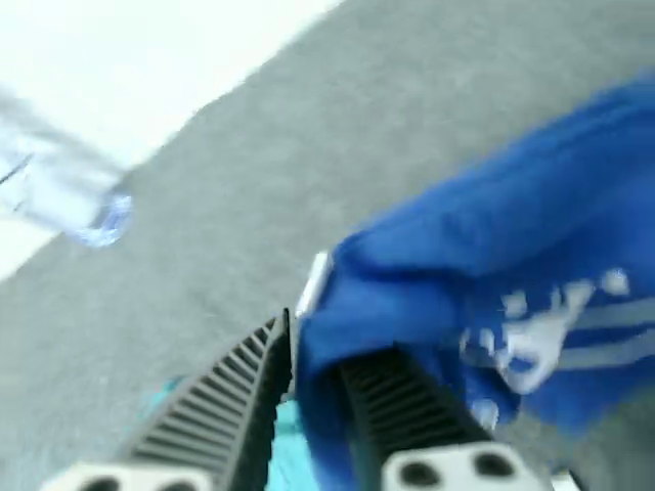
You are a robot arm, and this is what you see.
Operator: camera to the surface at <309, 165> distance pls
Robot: It's roughly 39.8cm from the lens.
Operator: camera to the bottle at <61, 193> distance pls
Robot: It's roughly 44.2cm from the lens.
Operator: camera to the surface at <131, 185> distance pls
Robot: It's roughly 50.1cm from the lens.
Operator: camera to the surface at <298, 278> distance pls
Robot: It's roughly 36.3cm from the lens.
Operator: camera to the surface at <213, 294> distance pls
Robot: It's roughly 39.7cm from the lens.
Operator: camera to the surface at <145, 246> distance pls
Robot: It's roughly 45.7cm from the lens.
